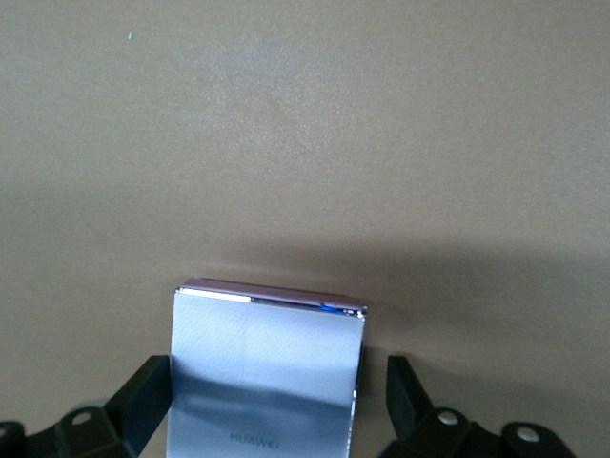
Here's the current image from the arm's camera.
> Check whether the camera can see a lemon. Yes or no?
No.
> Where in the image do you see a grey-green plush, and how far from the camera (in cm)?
Not in this picture.
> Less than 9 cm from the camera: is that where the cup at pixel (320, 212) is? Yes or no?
No cup visible.
